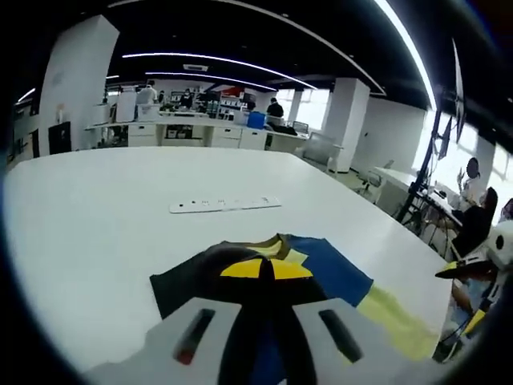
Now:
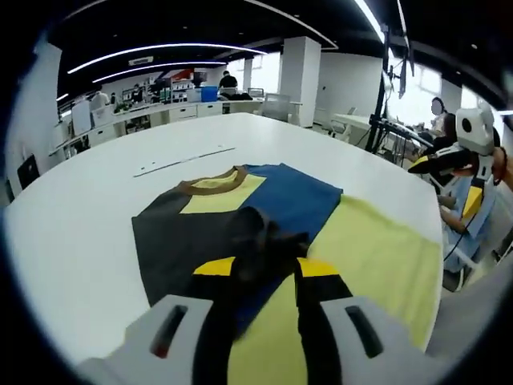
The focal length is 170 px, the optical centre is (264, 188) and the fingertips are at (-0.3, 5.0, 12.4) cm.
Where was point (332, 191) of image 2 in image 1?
[363, 280]
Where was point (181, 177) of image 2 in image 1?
[222, 233]
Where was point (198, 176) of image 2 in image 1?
[240, 237]
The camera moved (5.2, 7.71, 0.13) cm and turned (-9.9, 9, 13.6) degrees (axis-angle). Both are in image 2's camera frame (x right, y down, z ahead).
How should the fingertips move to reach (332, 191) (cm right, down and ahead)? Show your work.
In image 1: (363, 280)
Lens distortion: too large to triangulate
Depth by eye ≈ 28.8 cm
Right of the camera ≈ 12.2 cm
Down from the camera ≈ 0.4 cm
From the fingertips = (right, down, depth) - fingertips = (12.2, 0.4, 28.8) - (-0.3, 5.0, 12.4) = (12.5, -4.6, 16.4) cm
Between the fingers? no
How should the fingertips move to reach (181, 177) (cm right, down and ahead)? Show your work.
In image 1: (222, 233)
Lens distortion: too large to triangulate
Depth by eye ≈ 31.1 cm
Right of the camera ≈ -16.6 cm
Down from the camera ≈ -2.2 cm
From the fingertips = (right, down, depth) - fingertips = (-16.6, -2.2, 31.1) - (-0.3, 5.0, 12.4) = (-16.3, -7.2, 18.7) cm
Between the fingers? no
